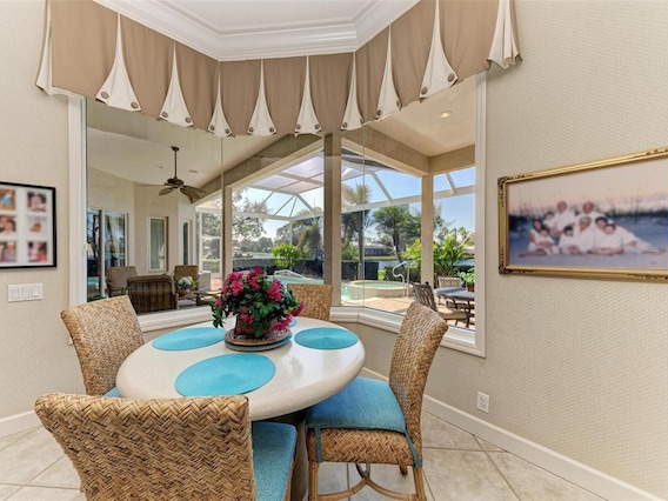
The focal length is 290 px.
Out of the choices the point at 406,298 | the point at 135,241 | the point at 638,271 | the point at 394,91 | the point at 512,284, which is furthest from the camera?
the point at 406,298

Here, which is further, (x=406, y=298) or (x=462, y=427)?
(x=406, y=298)

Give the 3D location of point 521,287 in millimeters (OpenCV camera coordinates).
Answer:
(1188, 236, 1949)

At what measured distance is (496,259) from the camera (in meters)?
2.06

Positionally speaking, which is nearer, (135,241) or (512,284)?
(512,284)

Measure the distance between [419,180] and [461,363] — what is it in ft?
7.97

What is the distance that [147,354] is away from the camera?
4.71 ft

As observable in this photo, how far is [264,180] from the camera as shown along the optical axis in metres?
3.82

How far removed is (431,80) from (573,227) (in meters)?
1.33

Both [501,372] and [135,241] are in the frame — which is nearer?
[501,372]

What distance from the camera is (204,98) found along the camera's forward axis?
269 cm

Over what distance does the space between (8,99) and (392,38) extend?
9.35 ft

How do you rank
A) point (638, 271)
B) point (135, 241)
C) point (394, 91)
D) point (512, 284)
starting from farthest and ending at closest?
point (135, 241) > point (394, 91) > point (512, 284) > point (638, 271)

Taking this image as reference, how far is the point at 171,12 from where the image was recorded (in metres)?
2.40

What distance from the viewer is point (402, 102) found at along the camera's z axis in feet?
7.80

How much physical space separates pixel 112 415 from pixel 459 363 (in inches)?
87.0

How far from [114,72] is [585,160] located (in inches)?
126

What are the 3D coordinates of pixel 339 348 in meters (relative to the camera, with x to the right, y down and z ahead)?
(0.02, 0.52, 1.55)

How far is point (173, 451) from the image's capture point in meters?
0.65

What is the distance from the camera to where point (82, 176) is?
7.28 ft

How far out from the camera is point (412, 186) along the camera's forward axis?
12.6ft

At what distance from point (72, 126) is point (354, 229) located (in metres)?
2.74

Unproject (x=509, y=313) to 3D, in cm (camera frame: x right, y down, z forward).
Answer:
(114, 41, 199)
